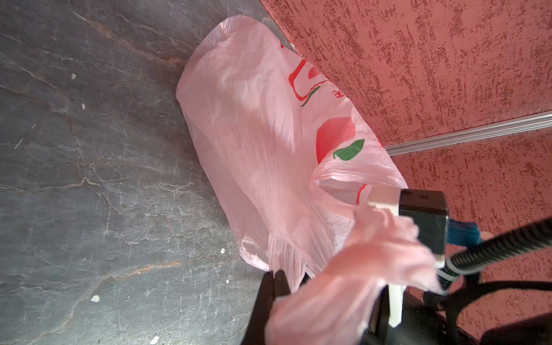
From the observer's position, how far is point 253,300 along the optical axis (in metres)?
0.32

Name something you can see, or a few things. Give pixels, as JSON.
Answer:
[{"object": "bag", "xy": [254, 134]}]

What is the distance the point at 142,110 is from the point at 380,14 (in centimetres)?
52.6

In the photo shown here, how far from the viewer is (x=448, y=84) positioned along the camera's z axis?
56.3cm

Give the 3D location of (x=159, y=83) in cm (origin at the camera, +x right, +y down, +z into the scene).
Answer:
(-15.4, -11.1, 26.3)

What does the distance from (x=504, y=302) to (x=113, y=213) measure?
3.036 feet

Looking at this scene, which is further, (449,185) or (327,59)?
(449,185)

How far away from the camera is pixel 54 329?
0.17m

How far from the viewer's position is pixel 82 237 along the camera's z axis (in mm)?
190

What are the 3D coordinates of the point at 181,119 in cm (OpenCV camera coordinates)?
(-13.1, -6.9, 27.7)

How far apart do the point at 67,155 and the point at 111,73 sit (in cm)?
10.0

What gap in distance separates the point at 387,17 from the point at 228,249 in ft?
1.88

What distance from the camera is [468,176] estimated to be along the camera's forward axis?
2.261ft

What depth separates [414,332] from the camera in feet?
0.48

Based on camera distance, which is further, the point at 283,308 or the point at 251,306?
the point at 251,306

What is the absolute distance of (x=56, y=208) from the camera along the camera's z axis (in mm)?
181

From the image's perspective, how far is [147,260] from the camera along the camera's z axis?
0.742 ft

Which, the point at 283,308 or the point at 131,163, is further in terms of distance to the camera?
the point at 131,163
